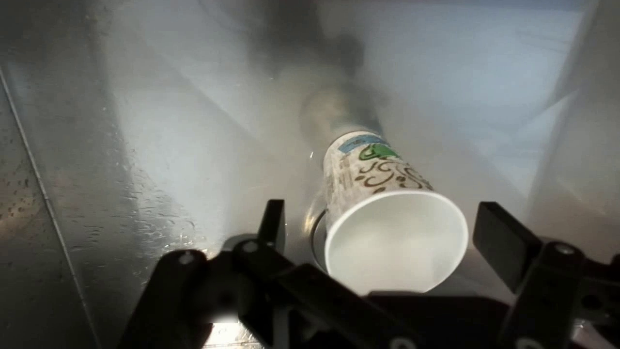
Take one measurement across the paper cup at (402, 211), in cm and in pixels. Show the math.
Real size ≈ 7.9 cm
Opposite edges: (326, 213), (461, 211)
Size in the image = sqrt((461 - 326)^2 + (213 - 211)^2) = 135 px
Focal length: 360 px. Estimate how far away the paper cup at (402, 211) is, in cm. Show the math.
Depth = focal length * real size / size in the image = 360 * 7.9 / 135 = 21.1 cm
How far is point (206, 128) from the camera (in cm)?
28.2
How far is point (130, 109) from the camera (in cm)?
26.8
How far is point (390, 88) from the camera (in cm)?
28.2
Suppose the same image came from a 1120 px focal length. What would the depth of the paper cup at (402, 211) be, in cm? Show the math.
Depth = focal length * real size / size in the image = 1120 * 7.9 / 135 = 65.5 cm
